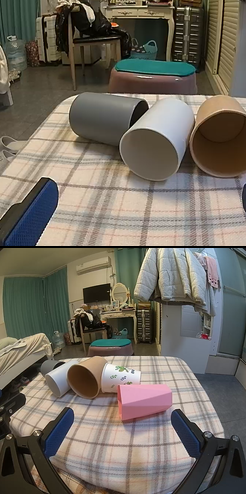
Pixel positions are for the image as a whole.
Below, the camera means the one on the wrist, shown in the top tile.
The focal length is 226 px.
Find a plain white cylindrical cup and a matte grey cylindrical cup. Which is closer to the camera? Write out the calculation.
Plain white cylindrical cup: pixel (158, 144), depth ≈ 23.3 cm
Matte grey cylindrical cup: pixel (103, 122), depth ≈ 28.8 cm
Depths: 23.3 < 28.8
Closer to the camera: plain white cylindrical cup
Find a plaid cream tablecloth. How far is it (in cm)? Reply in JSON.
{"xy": [143, 232], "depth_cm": 19.4}
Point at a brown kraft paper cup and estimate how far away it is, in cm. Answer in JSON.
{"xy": [225, 140], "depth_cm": 31.5}
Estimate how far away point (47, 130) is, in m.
0.352
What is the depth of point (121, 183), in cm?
25.3
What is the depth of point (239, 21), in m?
1.072
